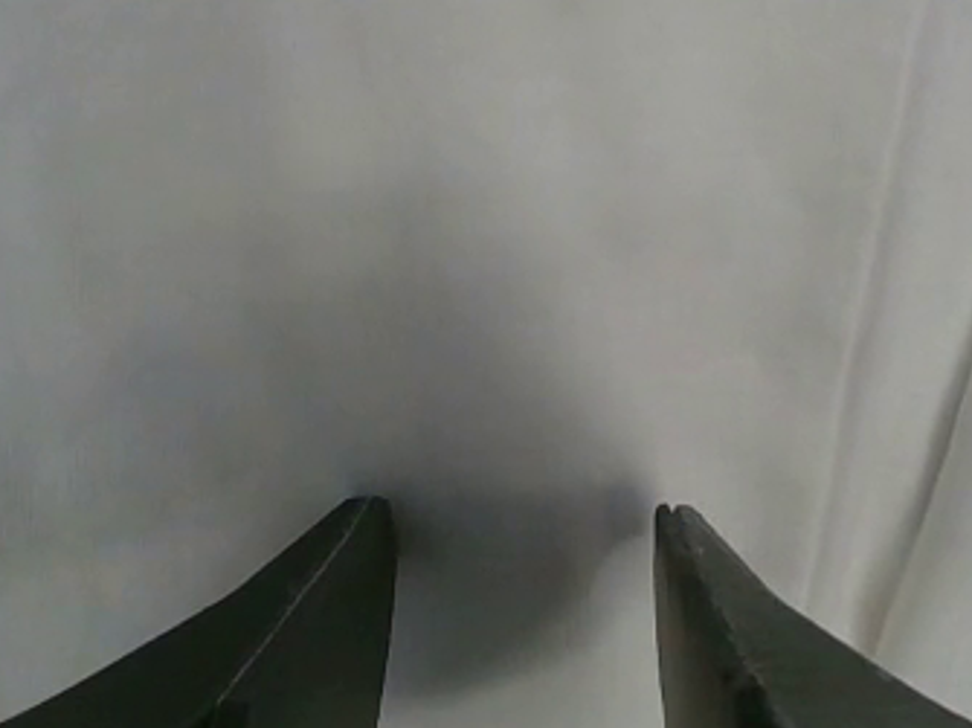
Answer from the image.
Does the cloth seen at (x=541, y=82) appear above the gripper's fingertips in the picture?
yes
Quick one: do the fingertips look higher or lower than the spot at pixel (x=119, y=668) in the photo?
higher
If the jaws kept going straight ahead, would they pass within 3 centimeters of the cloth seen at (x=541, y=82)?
no
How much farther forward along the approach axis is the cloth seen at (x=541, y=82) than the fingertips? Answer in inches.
1.3 inches
